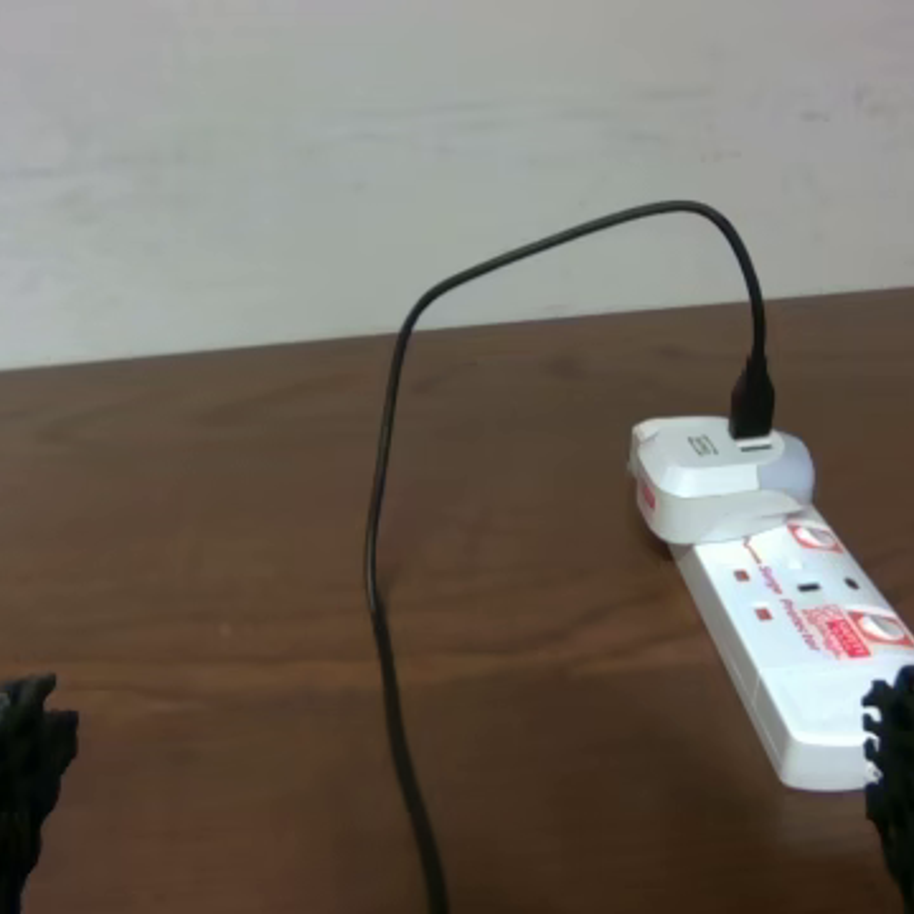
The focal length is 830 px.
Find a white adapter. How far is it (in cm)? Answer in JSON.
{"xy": [808, 633], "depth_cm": 28.8}
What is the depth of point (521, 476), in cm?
43.8
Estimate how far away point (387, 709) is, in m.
0.311
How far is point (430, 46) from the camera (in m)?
0.524
